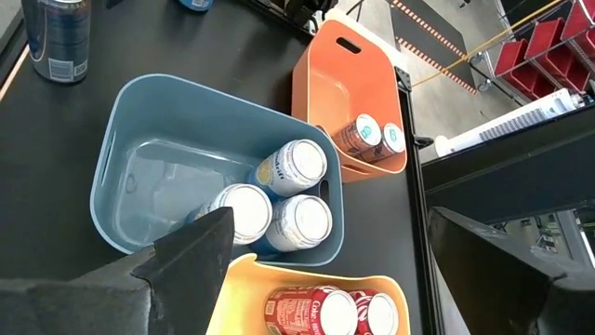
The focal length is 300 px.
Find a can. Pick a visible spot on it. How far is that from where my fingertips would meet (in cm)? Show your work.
Where the fingertips would meet: pixel (332, 220), depth ~ 10.9 cm
Can: pixel (57, 33), depth ~ 29.7 cm
Forward = object depth - fingertip depth = 29.7 - 10.9 = 18.8 cm
Right of the fingertips ~ -25.6 cm
Down from the fingertips ~ -15.3 cm
Distance = sqrt(forward**2 + right**2 + down**2) = sqrt(18.8**2 + (-25.6)**2 + (-15.3)**2) = 35.3 cm
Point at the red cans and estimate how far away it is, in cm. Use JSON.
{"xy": [336, 312], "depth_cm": 33.4}
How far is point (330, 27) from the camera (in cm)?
55.0
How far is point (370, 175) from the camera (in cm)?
51.4
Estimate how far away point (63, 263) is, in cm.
30.9
